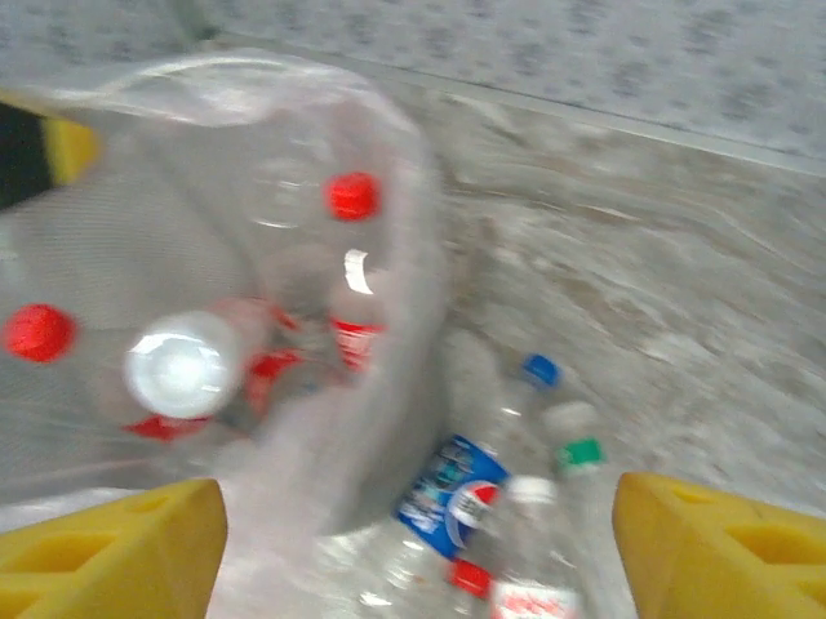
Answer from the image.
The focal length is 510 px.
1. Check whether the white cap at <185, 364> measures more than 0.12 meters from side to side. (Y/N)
N.
